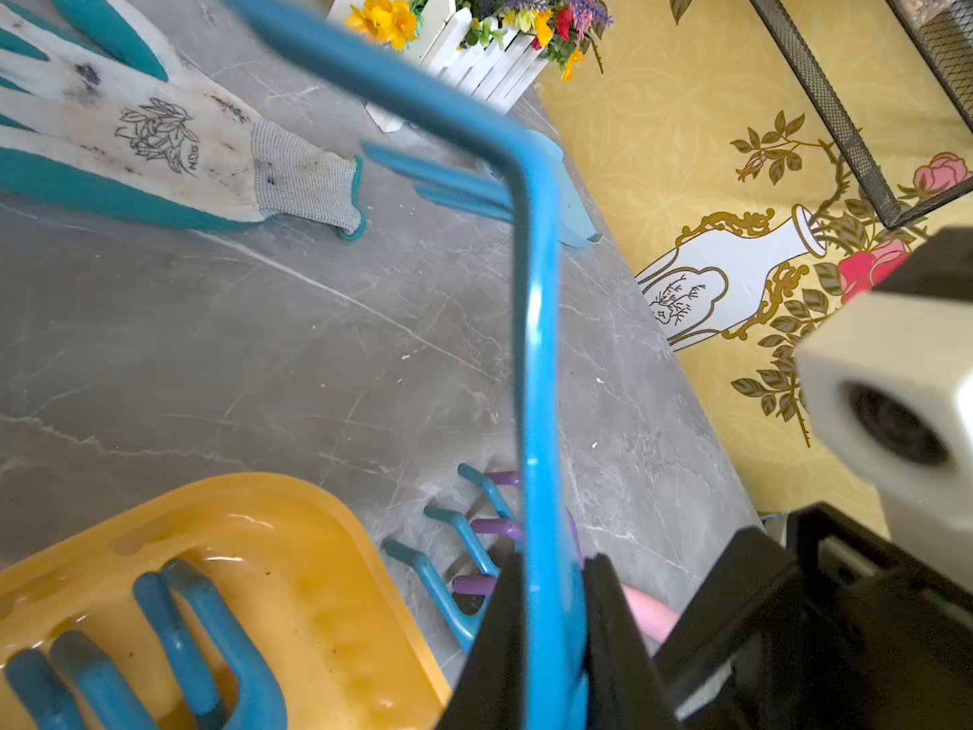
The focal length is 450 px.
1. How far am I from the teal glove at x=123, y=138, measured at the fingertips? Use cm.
28.8 centimetres
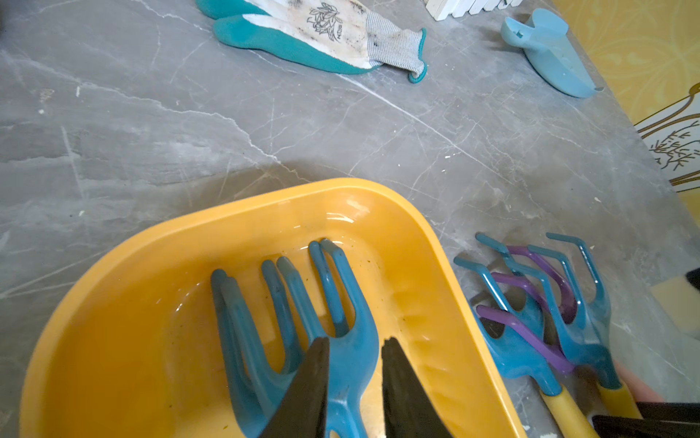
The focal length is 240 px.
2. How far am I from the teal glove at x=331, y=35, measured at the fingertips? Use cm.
25.5 centimetres
